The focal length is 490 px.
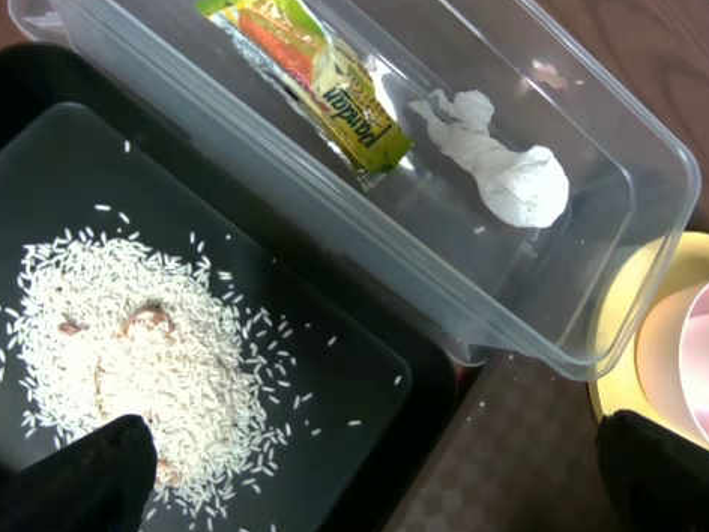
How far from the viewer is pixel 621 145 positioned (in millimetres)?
249

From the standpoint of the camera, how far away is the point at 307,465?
26.9 centimetres

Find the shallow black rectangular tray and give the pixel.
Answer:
(338, 370)

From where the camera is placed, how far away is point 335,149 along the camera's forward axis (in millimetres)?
279

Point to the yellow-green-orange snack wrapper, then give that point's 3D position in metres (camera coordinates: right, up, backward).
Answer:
(325, 93), at (-0.017, 0.099, -0.280)

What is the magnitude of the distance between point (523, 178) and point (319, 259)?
124 millimetres

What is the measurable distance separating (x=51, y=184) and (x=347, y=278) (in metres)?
0.160

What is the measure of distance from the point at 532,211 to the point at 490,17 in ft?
0.353

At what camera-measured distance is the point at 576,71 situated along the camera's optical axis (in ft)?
0.764

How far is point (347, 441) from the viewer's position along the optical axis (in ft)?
0.910

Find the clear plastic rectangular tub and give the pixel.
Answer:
(640,161)

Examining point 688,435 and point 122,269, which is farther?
point 688,435

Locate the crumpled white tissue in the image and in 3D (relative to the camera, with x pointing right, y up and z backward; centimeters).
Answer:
[505,167], at (8.7, 5.7, -27.9)

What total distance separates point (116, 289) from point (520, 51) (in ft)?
0.784

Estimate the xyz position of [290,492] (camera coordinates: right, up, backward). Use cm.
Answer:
(-3.5, -12.3, -26.6)

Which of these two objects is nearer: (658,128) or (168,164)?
(658,128)

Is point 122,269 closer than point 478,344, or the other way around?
point 122,269

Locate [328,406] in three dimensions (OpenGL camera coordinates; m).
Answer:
(-0.015, -0.079, -0.276)

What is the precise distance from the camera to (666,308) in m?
0.312

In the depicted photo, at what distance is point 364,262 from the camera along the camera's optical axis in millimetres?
251

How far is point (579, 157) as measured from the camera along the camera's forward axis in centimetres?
26.9
